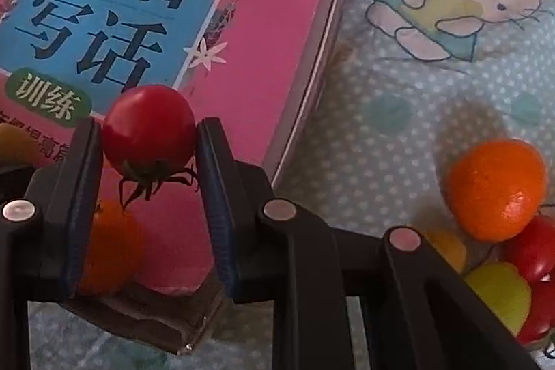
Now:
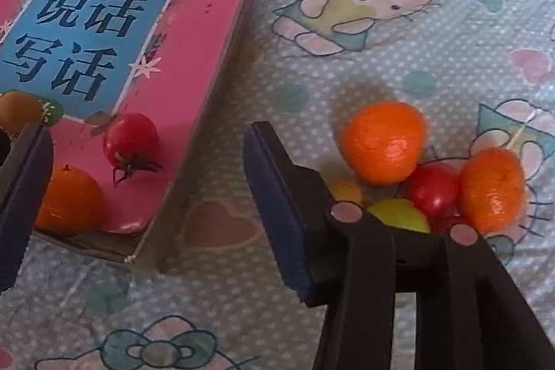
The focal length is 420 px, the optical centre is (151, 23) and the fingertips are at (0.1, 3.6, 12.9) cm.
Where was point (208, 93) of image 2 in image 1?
[296, 102]
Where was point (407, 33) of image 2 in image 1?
[519, 44]
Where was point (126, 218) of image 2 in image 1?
[173, 276]
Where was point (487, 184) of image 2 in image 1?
out of view
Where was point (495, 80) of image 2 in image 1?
out of view
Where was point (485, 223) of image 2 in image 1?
out of view
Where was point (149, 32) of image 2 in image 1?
[212, 5]
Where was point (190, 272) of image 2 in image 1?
[249, 339]
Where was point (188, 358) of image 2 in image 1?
out of view
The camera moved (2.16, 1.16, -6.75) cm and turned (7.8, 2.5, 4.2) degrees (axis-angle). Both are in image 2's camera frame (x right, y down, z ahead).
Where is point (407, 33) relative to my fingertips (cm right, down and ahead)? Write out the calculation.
In image 1: (519, 44)
Lens distortion: too large to triangulate
Depth ~ 22.8 cm
Right of the camera ~ 16.0 cm
Down from the camera ~ 0.7 cm
Offset = (right, down, depth) - fingertips = (16.0, 0.7, 22.8) - (0.1, 3.6, 12.9) = (15.9, -2.9, 9.9) cm
Between the fingers? no
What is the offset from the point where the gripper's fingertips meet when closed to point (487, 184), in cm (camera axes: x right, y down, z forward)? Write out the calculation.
In image 1: out of view, so can't triangulate
Depth ~ 13.6 cm
Right of the camera ~ 15.5 cm
Down from the camera ~ 7.4 cm
Offset = (right, down, depth) - fingertips = (15.5, 7.4, 13.6) - (0.1, 3.6, 12.9) = (15.4, 3.8, 0.7) cm
Between the fingers? no
